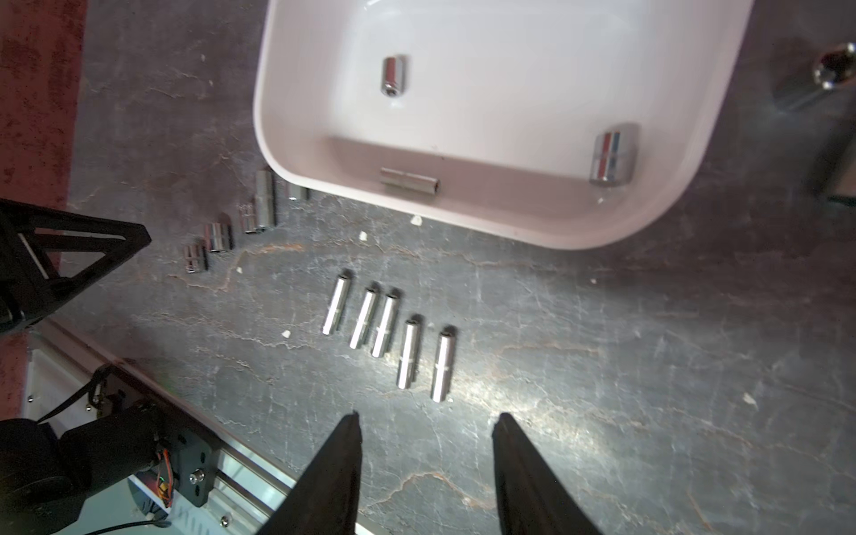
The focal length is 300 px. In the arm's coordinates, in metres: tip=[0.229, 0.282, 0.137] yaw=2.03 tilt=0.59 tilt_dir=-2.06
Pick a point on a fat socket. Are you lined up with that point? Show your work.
Fat socket: pixel (615, 155)
Going straight down, the gripper lands at: (490, 342)
Error right in the picture ≈ 0.073 m
Error up in the picture ≈ 0.109 m
Picture right, in the arm's axes = (cos(yaw), sin(yaw)) = (cos(2.03), sin(2.03)) = (-0.443, 0.896)
Picture up, in the arm's axes = (-sin(yaw), cos(yaw)) = (-0.896, -0.443)
Move = error right × picture right + error up × picture up = 0.073 × (-0.443, 0.896) + 0.109 × (-0.896, -0.443) = (-0.130, 0.017) m
Target = tip + move = (0.229, 0.282) + (-0.130, 0.017) = (0.099, 0.299) m
Length of the move = √((-0.130)² + 0.017²) = 0.131 m
Lined up (within 0.02 m)? 0.131 ≥ 0.02, so no
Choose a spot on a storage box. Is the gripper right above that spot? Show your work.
Storage box: pixel (266, 111)
Going straight down, the gripper lands at: (490, 342)
Error right in the picture ≈ -0.135 m
Error up in the picture ≈ 0.145 m
Picture right, in the arm's axes = (cos(yaw), sin(yaw)) = (cos(2.03), sin(2.03)) = (-0.443, 0.896)
Picture up, in the arm's axes = (-sin(yaw), cos(yaw)) = (-0.896, -0.443)
Move = error right × picture right + error up × picture up = -0.135 × (-0.443, 0.896) + 0.145 × (-0.896, -0.443) = (-0.070, -0.185) m
Target = tip + move = (0.229, 0.282) + (-0.070, -0.185) = (0.159, 0.097) m
Length of the move = √((-0.070)² + (-0.185)²) = 0.198 m
Lined up (within 0.02 m)? 0.198 ≥ 0.02, so no
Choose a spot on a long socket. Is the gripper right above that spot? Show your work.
Long socket: pixel (409, 181)
Going straight down, the gripper lands at: (490, 342)
Error right in the picture ≈ -0.059 m
Error up in the picture ≈ 0.109 m
Picture right, in the arm's axes = (cos(yaw), sin(yaw)) = (cos(2.03), sin(2.03)) = (-0.443, 0.896)
Picture up, in the arm's axes = (-sin(yaw), cos(yaw)) = (-0.896, -0.443)
Move = error right × picture right + error up × picture up = -0.059 × (-0.443, 0.896) + 0.109 × (-0.896, -0.443) = (-0.072, -0.101) m
Target = tip + move = (0.229, 0.282) + (-0.072, -0.101) = (0.157, 0.181) m
Length of the move = √((-0.072)² + (-0.101)²) = 0.124 m
Lined up (within 0.02 m)? 0.124 ≥ 0.02, so no
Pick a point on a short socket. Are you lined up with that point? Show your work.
Short socket: pixel (393, 75)
Going straight down, the gripper lands at: (490, 342)
Error right in the picture ≈ -0.071 m
Error up in the picture ≈ 0.184 m
Picture right, in the arm's axes = (cos(yaw), sin(yaw)) = (cos(2.03), sin(2.03)) = (-0.443, 0.896)
Picture up, in the arm's axes = (-sin(yaw), cos(yaw)) = (-0.896, -0.443)
Move = error right × picture right + error up × picture up = -0.071 × (-0.443, 0.896) + 0.184 × (-0.896, -0.443) = (-0.133, -0.145) m
Target = tip + move = (0.229, 0.282) + (-0.133, -0.145) = (0.096, 0.137) m
Length of the move = √((-0.133)² + (-0.145)²) = 0.197 m
Lined up (within 0.02 m)? 0.197 ≥ 0.02, so no
